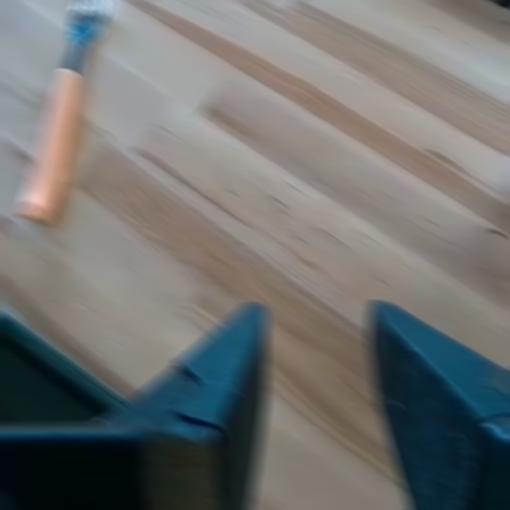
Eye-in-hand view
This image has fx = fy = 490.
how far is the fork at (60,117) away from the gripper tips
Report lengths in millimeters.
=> 302 millimeters
